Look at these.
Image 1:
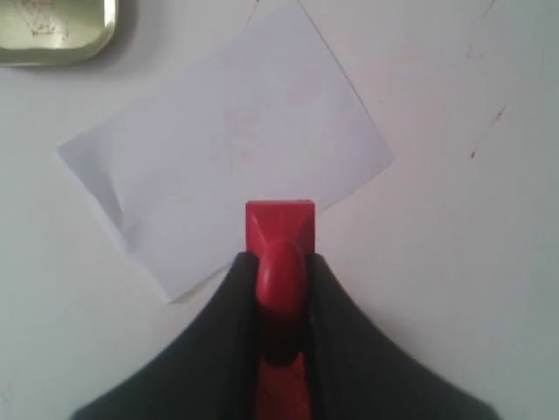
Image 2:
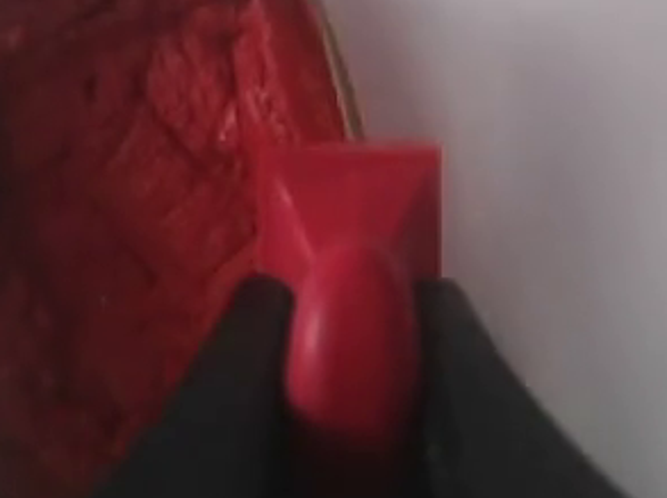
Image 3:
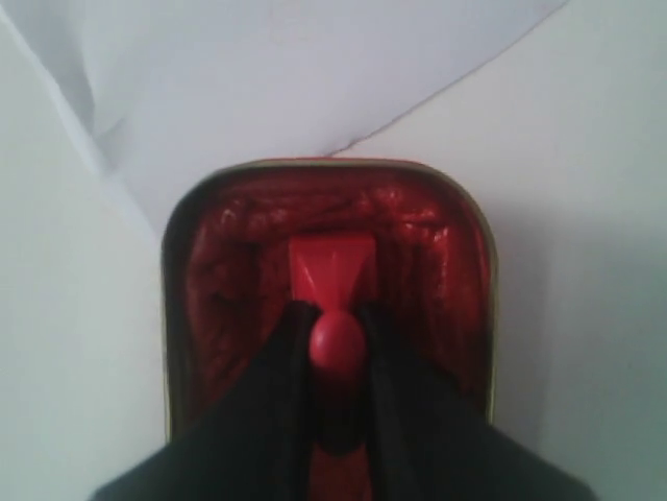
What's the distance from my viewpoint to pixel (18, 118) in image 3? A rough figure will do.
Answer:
0.18 metres.
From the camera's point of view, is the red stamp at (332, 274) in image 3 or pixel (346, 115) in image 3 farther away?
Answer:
Pixel (346, 115) in image 3.
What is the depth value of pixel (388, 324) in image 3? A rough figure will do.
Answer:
0.10 metres.
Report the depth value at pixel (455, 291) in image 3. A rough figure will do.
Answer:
0.13 metres.
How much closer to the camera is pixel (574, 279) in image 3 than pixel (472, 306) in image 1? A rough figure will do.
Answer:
0.10 metres.
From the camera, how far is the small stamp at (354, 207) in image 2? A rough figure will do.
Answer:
0.11 metres.
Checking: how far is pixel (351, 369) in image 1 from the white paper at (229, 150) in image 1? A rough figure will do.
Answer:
0.18 metres.
